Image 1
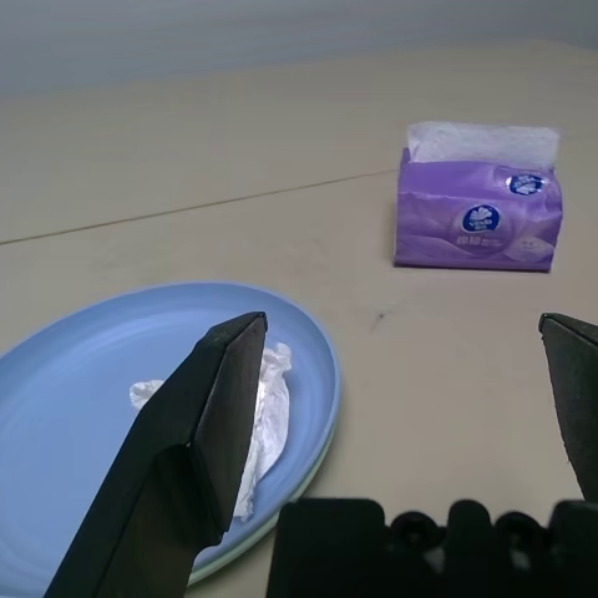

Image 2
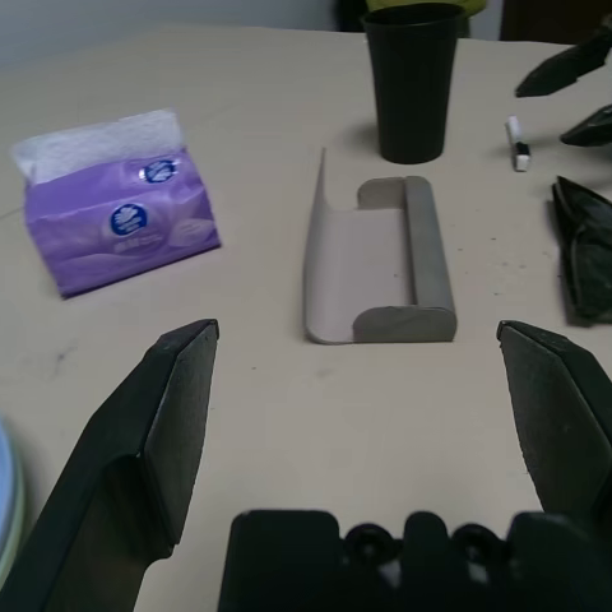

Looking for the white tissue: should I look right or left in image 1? right
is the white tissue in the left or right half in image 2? left
